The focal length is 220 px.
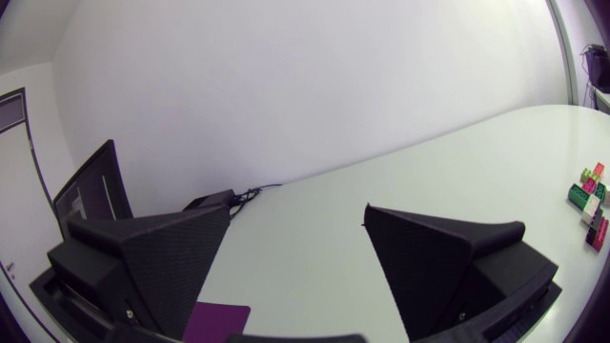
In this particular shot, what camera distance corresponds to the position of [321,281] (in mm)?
338

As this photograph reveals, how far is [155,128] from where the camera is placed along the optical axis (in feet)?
2.891

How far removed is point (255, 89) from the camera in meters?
0.754

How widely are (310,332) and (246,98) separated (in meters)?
0.739

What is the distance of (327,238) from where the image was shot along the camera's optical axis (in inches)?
17.73

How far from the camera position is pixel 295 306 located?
301 mm

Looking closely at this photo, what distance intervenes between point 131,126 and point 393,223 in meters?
1.254

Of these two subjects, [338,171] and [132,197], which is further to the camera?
[132,197]

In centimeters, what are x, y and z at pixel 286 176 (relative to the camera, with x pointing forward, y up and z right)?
(85.5, -8.6, -3.3)

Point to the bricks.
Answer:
[593, 201]

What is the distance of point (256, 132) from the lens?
0.811m

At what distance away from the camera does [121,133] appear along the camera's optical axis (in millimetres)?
946

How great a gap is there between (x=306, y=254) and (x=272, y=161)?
471 millimetres

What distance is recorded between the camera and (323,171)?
0.819m

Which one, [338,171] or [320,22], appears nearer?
[320,22]

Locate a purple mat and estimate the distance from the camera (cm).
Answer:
[214,319], 30.3 cm

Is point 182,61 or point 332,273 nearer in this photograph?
point 332,273

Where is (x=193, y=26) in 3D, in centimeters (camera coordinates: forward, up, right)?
(70.0, 52.4, -41.0)

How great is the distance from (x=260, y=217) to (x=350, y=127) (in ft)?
1.423
